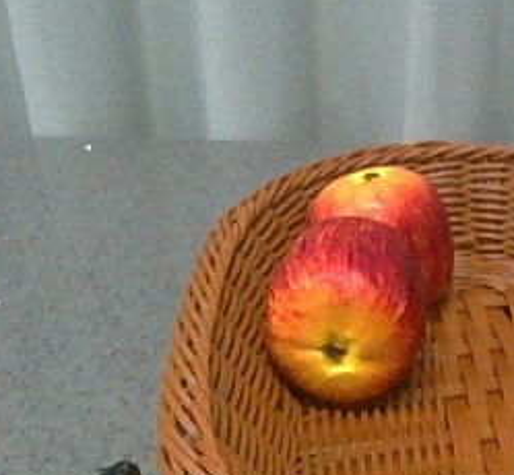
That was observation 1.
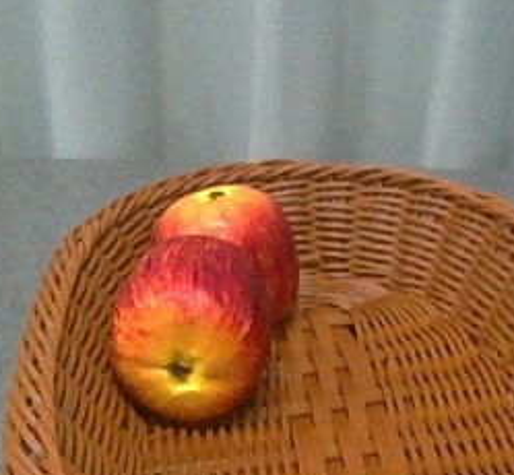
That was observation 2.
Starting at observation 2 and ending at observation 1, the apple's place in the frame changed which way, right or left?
right
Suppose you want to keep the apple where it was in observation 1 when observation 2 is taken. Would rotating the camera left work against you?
no
